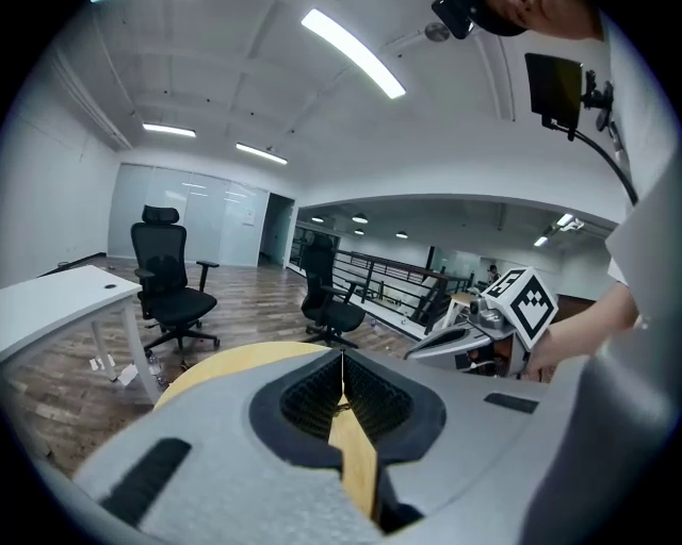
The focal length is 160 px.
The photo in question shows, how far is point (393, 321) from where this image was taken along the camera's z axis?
96.92 inches

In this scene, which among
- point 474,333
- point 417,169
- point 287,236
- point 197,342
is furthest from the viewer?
point 287,236

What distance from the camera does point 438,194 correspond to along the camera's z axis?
2080mm

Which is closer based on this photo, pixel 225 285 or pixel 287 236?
pixel 225 285

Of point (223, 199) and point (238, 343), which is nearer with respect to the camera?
point (238, 343)

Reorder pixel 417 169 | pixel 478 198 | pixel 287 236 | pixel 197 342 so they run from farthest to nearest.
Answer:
pixel 287 236
pixel 417 169
pixel 478 198
pixel 197 342

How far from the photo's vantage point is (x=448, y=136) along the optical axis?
1.76m

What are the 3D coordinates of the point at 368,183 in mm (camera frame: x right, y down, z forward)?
(540, -1792, 3039)

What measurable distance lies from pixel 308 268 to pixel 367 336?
48.95 inches

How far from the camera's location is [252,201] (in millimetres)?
4119

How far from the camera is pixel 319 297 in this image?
147.9 centimetres

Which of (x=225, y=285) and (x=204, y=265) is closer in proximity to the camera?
(x=204, y=265)

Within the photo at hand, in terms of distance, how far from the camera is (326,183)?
4.04 m

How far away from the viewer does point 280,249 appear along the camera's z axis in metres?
5.32

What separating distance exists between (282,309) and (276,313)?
0.19 meters

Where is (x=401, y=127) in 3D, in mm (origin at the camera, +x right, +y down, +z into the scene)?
(1082, -2627, 2254)

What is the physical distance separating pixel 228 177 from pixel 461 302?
5747 mm

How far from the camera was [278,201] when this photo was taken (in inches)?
205.02

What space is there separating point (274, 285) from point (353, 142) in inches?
147.75

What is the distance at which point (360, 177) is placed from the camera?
3158 mm

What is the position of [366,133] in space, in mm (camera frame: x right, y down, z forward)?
(526, -2989, 2851)

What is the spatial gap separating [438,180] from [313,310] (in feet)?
8.25

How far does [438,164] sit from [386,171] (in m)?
0.99
